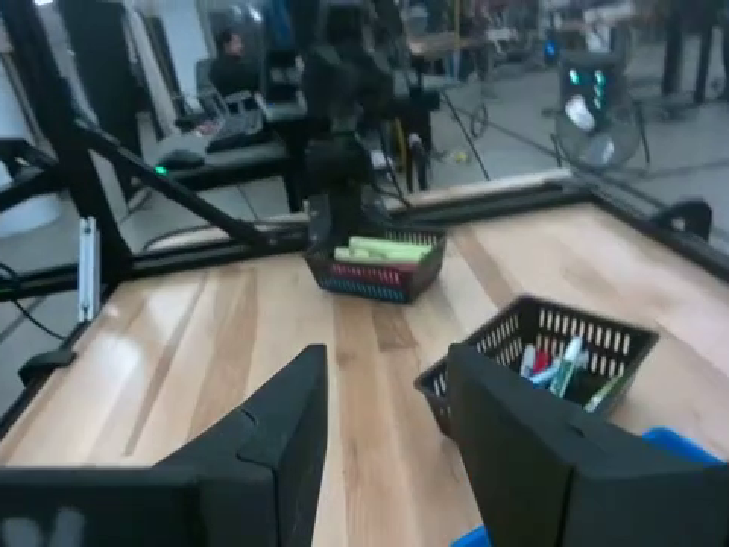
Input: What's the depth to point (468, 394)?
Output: 92 mm
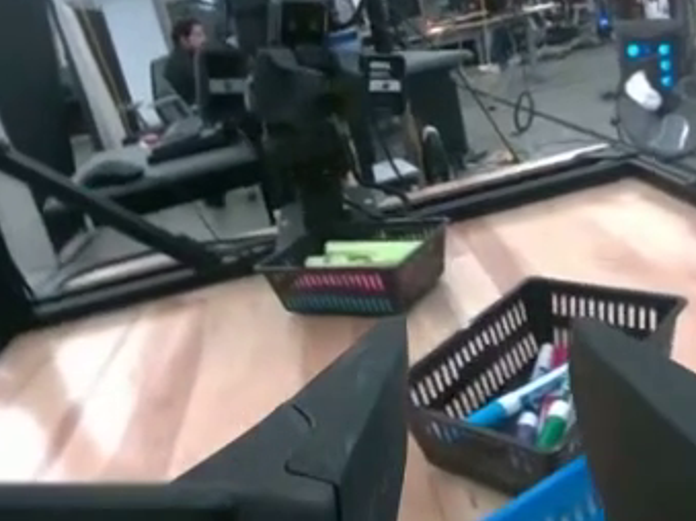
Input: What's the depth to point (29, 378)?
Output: 652 mm
